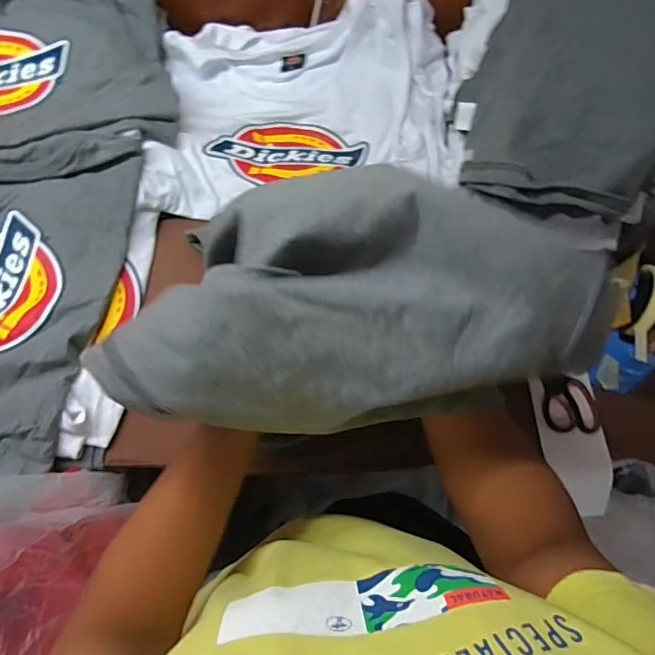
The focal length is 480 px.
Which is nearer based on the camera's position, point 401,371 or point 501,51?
point 401,371

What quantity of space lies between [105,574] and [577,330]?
369mm

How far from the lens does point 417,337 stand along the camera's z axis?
30.7 cm

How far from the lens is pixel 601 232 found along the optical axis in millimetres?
634

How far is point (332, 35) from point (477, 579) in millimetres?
784

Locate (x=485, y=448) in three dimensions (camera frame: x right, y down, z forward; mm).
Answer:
(120, 92, 365)

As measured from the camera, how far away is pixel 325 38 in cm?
76.9

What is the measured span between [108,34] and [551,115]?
0.62 metres

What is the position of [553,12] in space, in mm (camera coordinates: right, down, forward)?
(273, -380, 584)

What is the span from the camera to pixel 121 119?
2.124ft

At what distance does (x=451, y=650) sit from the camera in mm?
228

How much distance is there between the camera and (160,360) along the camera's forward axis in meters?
0.30

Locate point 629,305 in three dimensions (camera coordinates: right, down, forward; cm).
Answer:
(37.1, -2.7, 59.5)

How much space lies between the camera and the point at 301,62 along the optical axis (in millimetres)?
776

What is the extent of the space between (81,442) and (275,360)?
0.37m

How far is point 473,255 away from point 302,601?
0.776 feet

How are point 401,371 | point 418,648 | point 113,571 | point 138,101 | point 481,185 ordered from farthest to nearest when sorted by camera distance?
point 138,101 > point 481,185 > point 113,571 > point 401,371 > point 418,648

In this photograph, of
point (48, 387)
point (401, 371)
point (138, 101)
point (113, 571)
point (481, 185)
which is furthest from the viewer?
point (138, 101)

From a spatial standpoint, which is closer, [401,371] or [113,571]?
[401,371]

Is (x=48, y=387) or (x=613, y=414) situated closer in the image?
(x=48, y=387)

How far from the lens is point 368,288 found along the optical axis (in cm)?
31.5

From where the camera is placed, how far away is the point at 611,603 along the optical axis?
0.28 meters

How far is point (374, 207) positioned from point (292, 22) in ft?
2.19
